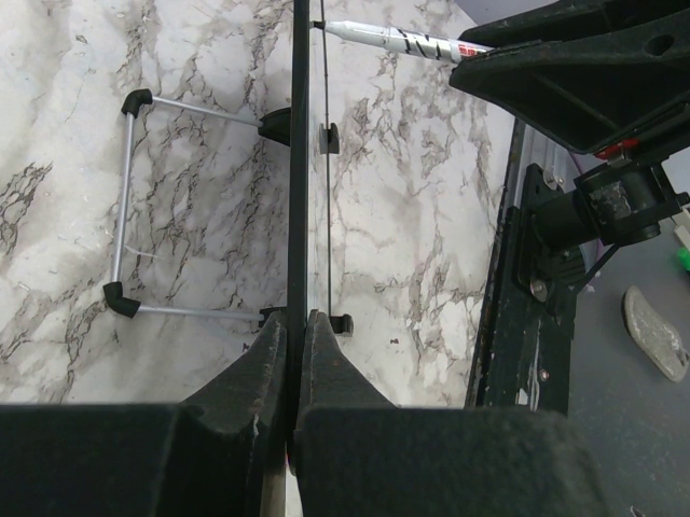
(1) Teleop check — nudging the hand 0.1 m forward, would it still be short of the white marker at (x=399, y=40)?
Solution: Yep
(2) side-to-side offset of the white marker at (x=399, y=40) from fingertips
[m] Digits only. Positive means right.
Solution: +0.043
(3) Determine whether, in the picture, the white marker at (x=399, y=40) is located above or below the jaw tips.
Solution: Above
